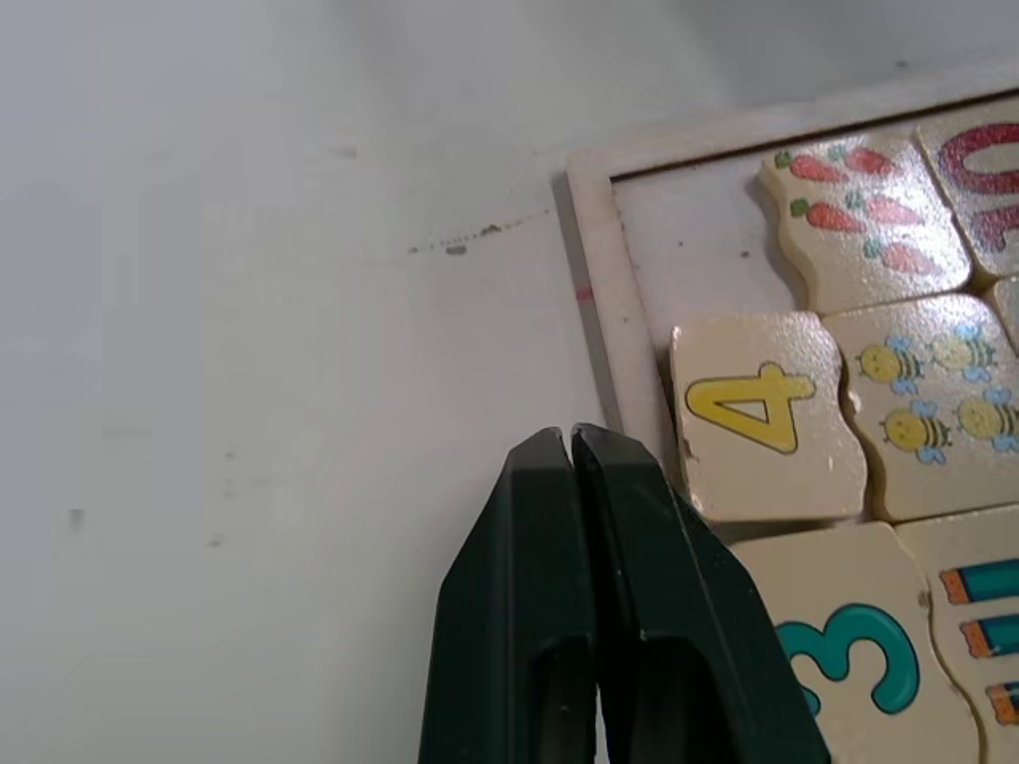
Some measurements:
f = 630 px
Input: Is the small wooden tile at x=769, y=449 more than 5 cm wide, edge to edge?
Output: No
